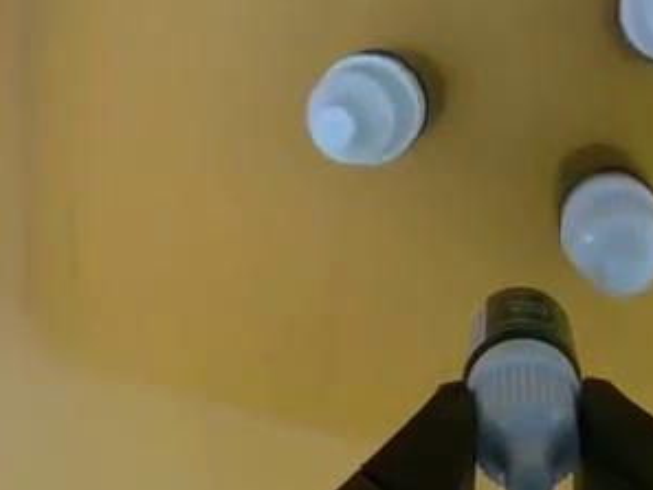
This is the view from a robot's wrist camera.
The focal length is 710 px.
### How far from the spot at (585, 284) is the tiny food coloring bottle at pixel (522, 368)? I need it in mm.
61

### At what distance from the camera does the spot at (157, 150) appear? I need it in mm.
167

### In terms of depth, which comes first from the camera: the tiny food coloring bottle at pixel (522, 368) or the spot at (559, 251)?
tiny food coloring bottle at pixel (522, 368)

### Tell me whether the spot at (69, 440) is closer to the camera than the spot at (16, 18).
Nope.

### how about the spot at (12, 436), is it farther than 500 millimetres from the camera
Nope.

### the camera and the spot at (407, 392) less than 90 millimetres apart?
Nope.

